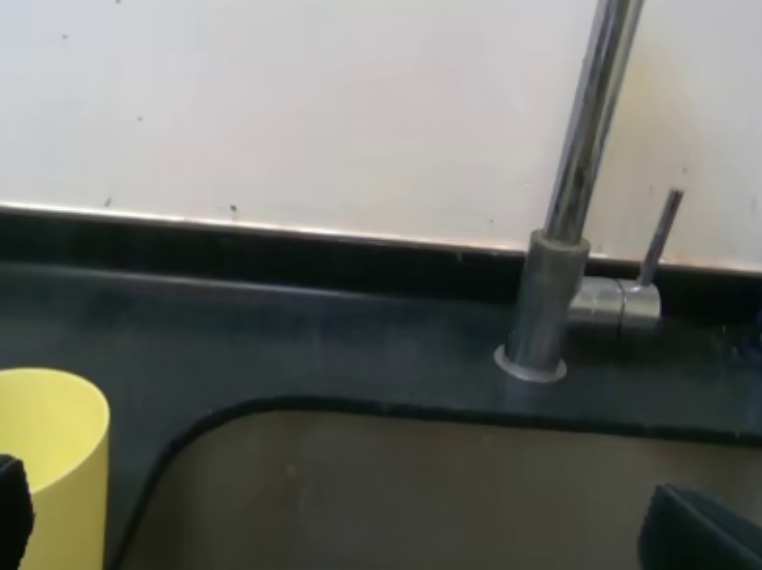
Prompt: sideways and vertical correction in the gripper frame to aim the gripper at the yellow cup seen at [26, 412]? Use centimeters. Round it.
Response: 13 centimeters to the left / 10 centimeters down

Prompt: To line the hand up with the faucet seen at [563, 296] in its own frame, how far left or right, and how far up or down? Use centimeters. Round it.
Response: 14 centimeters to the right / 12 centimeters down

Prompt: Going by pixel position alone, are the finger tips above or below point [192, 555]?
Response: above

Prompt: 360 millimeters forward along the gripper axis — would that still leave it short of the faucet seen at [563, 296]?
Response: no

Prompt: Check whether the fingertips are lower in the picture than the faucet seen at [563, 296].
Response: yes

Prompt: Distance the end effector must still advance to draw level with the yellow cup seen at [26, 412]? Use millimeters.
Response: 128 millimeters

